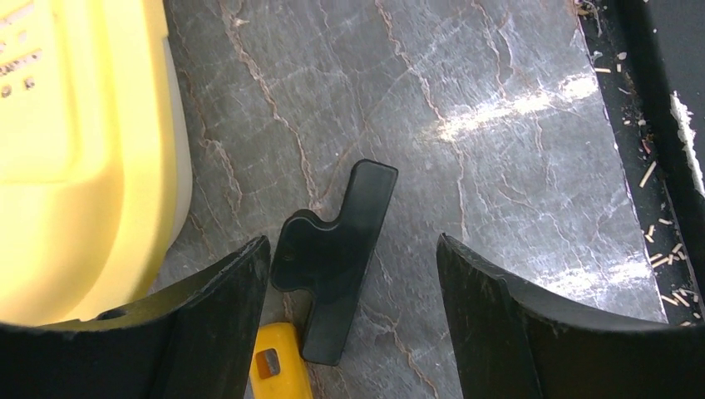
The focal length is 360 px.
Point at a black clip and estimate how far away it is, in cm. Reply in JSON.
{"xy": [324, 248], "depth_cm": 16.8}
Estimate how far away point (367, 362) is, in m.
0.177
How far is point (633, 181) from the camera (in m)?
0.159
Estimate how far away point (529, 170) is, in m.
0.160
